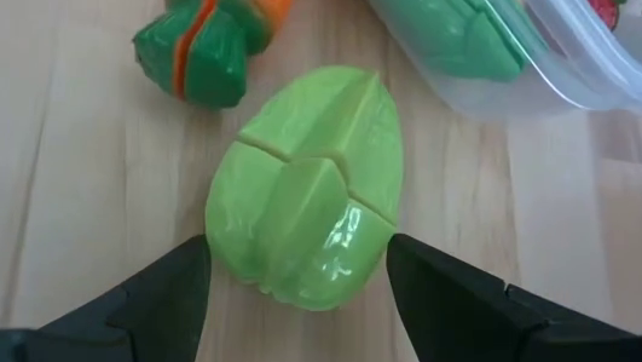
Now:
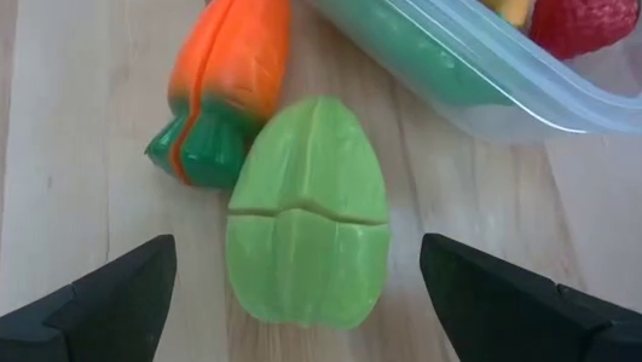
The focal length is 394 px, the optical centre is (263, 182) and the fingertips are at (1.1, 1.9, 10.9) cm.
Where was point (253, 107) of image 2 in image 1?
[270, 17]
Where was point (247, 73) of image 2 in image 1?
out of view
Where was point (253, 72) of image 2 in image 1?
out of view
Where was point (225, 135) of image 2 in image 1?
[236, 41]
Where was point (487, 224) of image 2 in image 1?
[447, 204]
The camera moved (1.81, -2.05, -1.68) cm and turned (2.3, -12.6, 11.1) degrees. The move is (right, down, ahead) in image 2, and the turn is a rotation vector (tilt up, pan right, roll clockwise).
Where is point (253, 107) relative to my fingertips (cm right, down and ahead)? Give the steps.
Same point in image 1: (270, 17)
Lens distortion: small
Corrected for the turn = (270, 17) rotated by (-2.3, 12.6, -11.1) degrees = (326, 26)
Shift in y = 26 - 107 = -81 px
Pixels from centre = 26 - 182 = -156 px
Depth = (focal length * move down - pixels from centre * move ahead) / shift = (394 * (-2.05) - (-156) * (-1.68)) / (-81) = (-807.7 - 262.08) / (-81) = -1069.78 / (-81) = 13.2 cm
Right of the camera = (x - centre x) * depth / focal length = (253 - 263) * 13.2 / 394 = -0.3 cm
Down from the camera = (y - centre y) * depth / focal length = (107 - 182) * 13.2 / 394 = -2.5 cm
Offset = (right, down, depth) - fingertips = (-0.3, -2.5, 13.2) - (1.1, 1.9, 10.9) = (-1.4, -4.4, 2.3) cm
Is that point where the fingertips would close? no
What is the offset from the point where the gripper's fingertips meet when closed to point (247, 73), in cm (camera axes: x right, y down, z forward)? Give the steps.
Same point in image 1: out of view, so can't triangulate
Depth ~ 12.9 cm
Right of the camera = (x - centre x) * depth / focal length = (247 - 263) * 12.9 / 394 = -0.5 cm
Down from the camera = (y - centre y) * depth / focal length = (73 - 182) * 12.9 / 394 = -3.6 cm
Offset = (right, down, depth) - fingertips = (-0.5, -3.6, 12.9) - (1.1, 1.9, 10.9) = (-1.6, -5.5, 2.0) cm
Is that point where the fingertips would close? no
